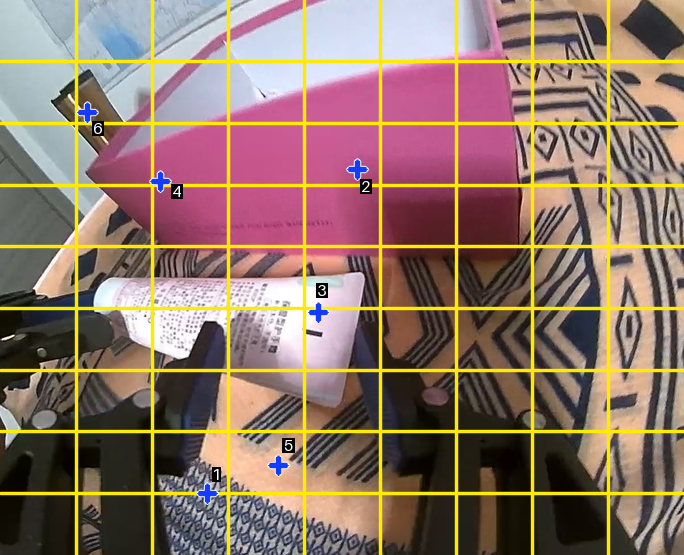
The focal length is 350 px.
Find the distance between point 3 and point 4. approximately 13.9 cm
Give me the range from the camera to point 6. approximately 38.2 cm
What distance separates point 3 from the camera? approximately 12.9 cm
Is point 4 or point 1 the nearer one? point 1
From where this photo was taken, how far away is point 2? approximately 14.0 cm
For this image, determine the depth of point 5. approximately 14.2 cm
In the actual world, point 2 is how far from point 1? approximately 16.9 cm
